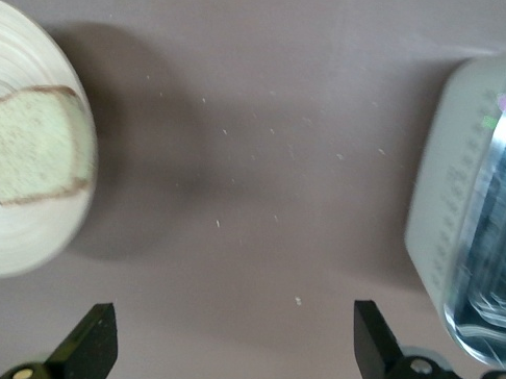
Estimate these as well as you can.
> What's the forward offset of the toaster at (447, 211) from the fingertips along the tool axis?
17.7 cm
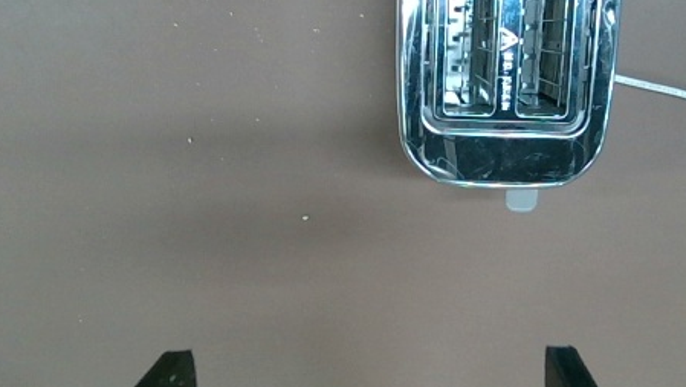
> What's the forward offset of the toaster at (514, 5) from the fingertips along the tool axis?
26.0 cm
